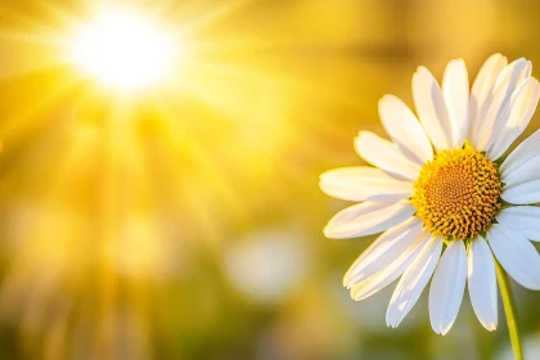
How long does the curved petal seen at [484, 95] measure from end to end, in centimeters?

Roughly 1.5 centimeters.

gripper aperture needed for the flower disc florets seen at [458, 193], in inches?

The flower disc florets seen at [458, 193]: about 0.6 inches.

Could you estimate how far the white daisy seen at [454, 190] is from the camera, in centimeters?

Somewhere near 19.5 centimeters.

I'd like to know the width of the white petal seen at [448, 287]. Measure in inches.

Probably around 0.2 inches.

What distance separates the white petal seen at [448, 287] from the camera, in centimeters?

Its depth is about 18.8 centimeters.

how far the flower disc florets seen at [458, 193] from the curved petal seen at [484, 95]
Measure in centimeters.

roughly 1.8 centimeters

